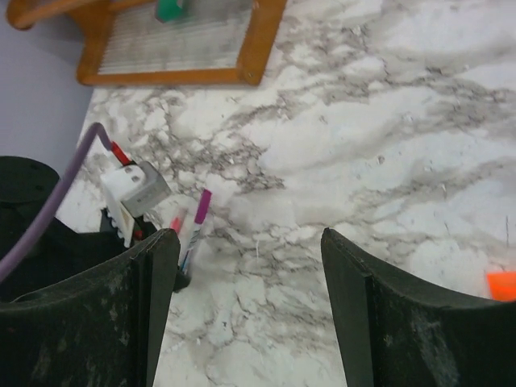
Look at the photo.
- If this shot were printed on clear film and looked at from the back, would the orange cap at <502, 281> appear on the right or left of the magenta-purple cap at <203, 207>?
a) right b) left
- b)
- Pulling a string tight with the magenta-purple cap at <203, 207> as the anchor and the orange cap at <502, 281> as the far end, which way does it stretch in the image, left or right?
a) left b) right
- b)
